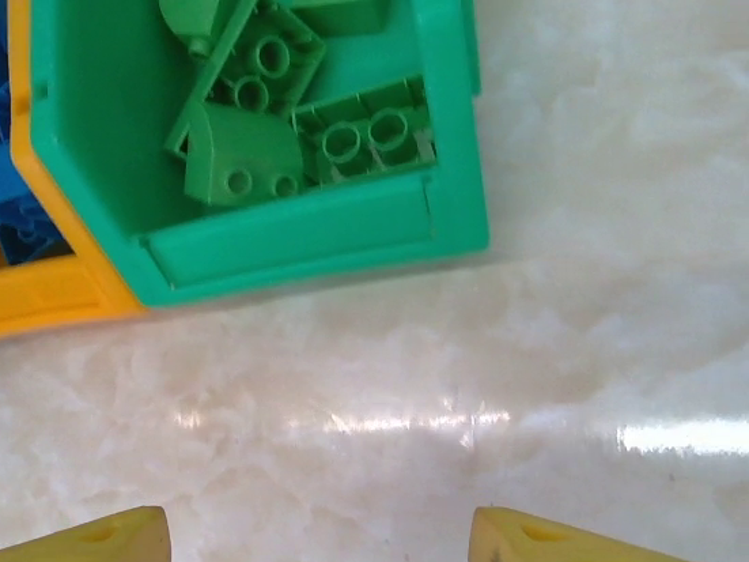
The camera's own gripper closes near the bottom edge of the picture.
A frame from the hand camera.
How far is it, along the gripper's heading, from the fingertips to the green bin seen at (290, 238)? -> roughly 9.2 cm
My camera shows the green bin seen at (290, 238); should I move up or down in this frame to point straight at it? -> up
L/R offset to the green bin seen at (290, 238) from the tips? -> left: 0.8 cm
